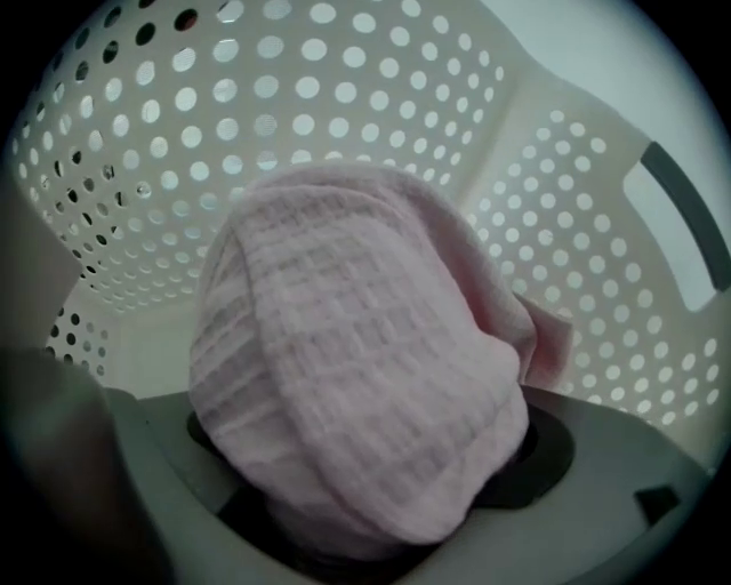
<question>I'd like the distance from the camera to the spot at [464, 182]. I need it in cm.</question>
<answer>Estimated at 31.2 centimeters.</answer>
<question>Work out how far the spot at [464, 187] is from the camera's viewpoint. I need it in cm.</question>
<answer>That's 31.7 centimeters.</answer>
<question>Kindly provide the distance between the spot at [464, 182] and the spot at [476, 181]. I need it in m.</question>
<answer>I get 0.031 meters.</answer>
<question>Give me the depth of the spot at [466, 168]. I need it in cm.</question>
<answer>Roughly 29.5 centimeters.</answer>
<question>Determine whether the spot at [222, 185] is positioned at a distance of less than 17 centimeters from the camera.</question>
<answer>no</answer>
